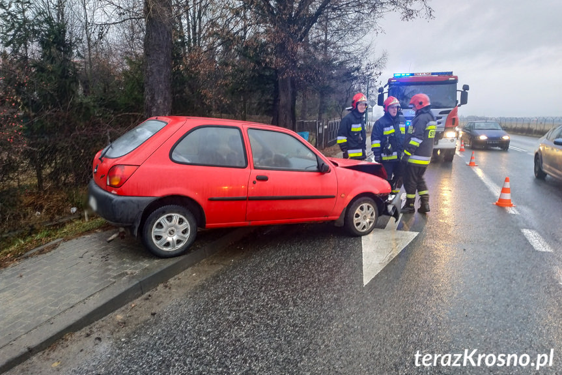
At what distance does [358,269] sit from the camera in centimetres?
426

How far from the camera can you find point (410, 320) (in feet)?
10.4

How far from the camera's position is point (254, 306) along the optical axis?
3.45 metres

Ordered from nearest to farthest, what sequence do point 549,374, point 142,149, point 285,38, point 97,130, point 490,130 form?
point 549,374, point 142,149, point 97,130, point 285,38, point 490,130

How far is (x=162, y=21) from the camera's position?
280 inches

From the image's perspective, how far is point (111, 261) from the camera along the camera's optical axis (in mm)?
4160

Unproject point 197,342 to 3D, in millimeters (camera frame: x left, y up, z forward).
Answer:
(641, -1192, 2920)

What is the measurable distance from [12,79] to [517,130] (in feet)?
155

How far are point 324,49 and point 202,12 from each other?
4.57m

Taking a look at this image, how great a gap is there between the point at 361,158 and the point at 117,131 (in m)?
4.79

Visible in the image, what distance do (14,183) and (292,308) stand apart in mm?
4857

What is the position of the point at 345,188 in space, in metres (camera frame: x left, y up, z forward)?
(-0.87, -0.01, 5.13)

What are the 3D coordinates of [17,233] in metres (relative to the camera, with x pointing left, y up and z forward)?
(3.68, -0.65, 5.31)

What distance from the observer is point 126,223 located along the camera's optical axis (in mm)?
4039

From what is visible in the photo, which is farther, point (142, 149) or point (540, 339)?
point (142, 149)

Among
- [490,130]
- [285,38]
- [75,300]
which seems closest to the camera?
[75,300]

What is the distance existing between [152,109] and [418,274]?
5.73 metres

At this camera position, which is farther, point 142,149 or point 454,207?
point 454,207

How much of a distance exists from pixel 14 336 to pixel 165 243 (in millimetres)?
1642

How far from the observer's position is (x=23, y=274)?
3.93 metres

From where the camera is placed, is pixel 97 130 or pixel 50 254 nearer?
pixel 50 254

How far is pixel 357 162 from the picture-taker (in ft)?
18.8

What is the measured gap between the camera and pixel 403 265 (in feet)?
14.2
